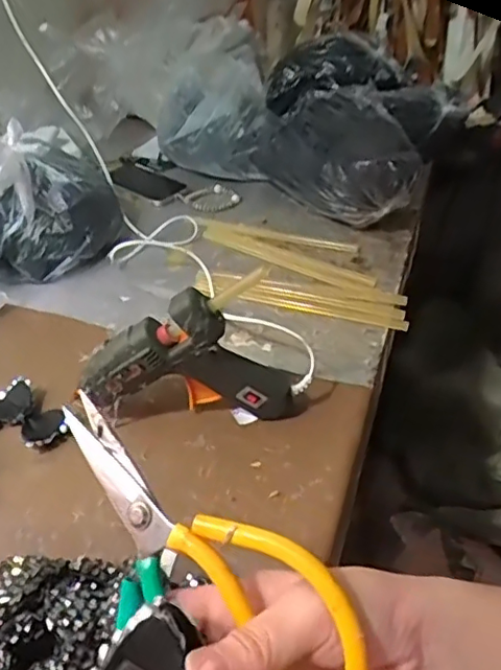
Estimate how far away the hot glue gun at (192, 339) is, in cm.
56.9
